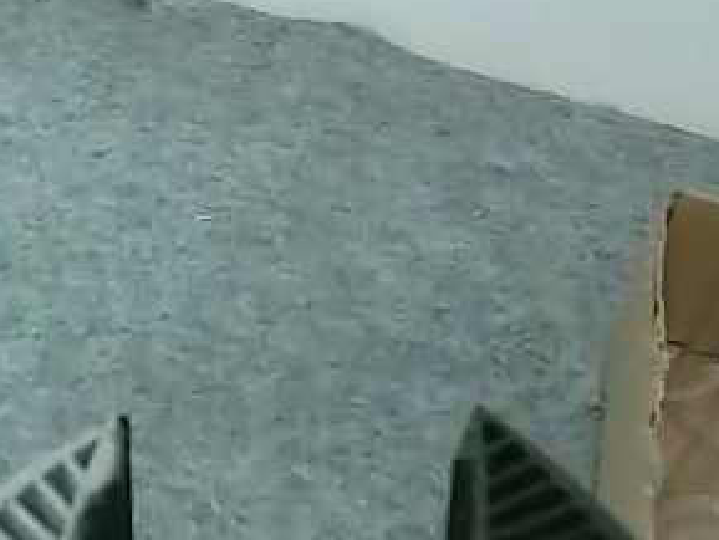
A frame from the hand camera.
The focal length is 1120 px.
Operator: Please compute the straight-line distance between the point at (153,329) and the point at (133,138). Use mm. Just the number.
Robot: 102
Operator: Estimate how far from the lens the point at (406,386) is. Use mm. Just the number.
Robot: 331
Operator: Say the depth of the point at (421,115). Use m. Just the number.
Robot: 0.451
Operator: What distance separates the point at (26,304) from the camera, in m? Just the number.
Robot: 0.326
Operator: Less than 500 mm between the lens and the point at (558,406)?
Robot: yes
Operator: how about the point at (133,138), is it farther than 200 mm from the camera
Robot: yes
